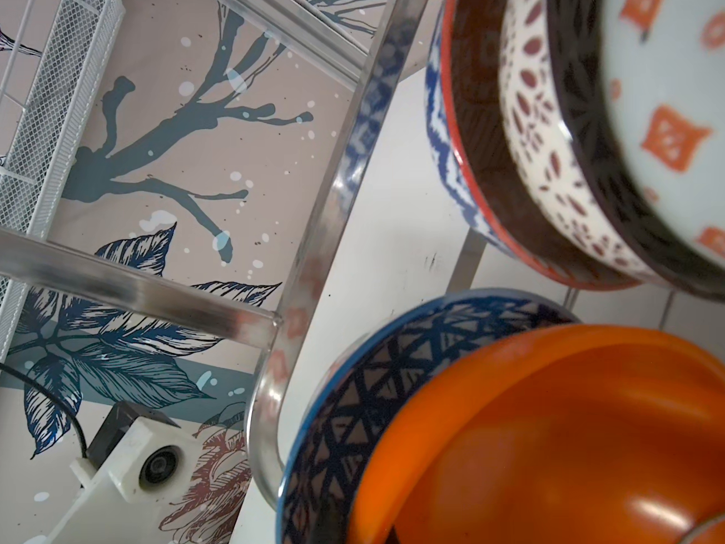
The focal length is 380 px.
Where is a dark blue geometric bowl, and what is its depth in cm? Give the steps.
Location: (342, 410)
Opposite edges: (276, 512), (514, 290)
Apparent span = sqrt((514 - 276)^2 + (512 - 290)^2) = 325 px
Actual span: about 8.5 cm
Depth = focal length * actual span / apparent span = 380 * 8.5 / 325 = 9.9 cm
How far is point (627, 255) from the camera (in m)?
0.083
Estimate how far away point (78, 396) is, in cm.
49.7
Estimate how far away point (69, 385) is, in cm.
49.1
